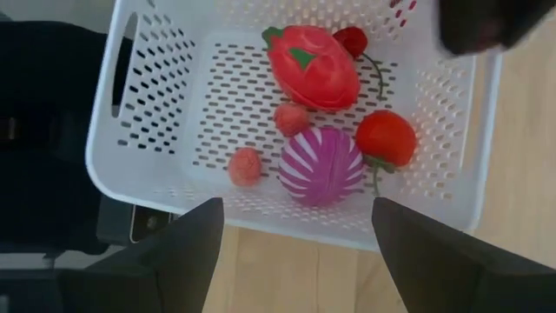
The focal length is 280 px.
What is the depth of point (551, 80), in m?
0.202
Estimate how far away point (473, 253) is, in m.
0.063
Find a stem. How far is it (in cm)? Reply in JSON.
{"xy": [380, 76], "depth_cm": 21.5}
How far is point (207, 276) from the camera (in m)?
0.087
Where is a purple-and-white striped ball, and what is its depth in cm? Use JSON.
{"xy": [321, 165], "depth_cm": 17.2}
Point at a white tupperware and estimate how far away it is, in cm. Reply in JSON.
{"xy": [452, 165], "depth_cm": 15.2}
